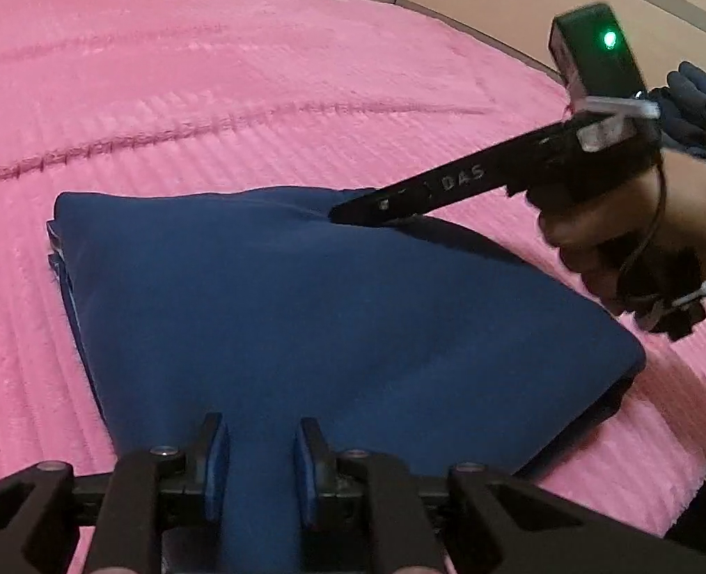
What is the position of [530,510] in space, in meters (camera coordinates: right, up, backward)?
(0.034, -0.040, -0.083)

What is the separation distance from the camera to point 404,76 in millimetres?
682

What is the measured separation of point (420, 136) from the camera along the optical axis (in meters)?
0.496

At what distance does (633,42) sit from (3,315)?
1.286 meters

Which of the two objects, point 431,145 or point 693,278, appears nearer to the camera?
point 693,278

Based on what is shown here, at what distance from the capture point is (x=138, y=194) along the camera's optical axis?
29.2 centimetres

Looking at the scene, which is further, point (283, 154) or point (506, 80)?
point (506, 80)

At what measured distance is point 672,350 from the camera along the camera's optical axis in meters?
0.335

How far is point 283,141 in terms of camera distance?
400 mm

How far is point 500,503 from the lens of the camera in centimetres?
8.8

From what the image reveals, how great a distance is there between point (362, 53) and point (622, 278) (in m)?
0.598

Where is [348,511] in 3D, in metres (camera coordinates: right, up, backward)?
(0.000, -0.046, -0.098)

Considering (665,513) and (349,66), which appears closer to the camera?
(665,513)

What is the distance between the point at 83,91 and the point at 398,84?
39.3 cm

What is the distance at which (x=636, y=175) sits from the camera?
0.228 m

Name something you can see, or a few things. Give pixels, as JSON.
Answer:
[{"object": "folded navy garment", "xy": [332, 316]}]

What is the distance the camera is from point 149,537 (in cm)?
6.7

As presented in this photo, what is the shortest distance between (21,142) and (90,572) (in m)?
0.361
